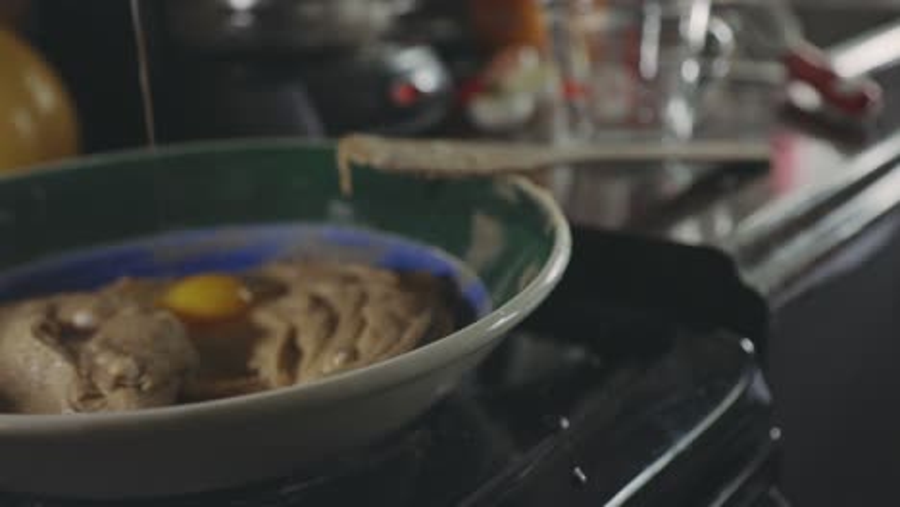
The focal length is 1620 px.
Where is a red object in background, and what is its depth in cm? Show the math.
Pixel: (833, 83)
Edge pixels: (787, 54), (875, 110)
Size in the image = sqrt((875 - 787)**2 + (110 - 54)**2) = 104 px
Real size ~ 8.5 cm
Distance from the camera = focal length * real size / size in the image = 1620 * 8.5 / 104 = 132.4 cm
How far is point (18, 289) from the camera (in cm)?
96.8
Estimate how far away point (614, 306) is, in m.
1.056
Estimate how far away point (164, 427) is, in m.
0.771
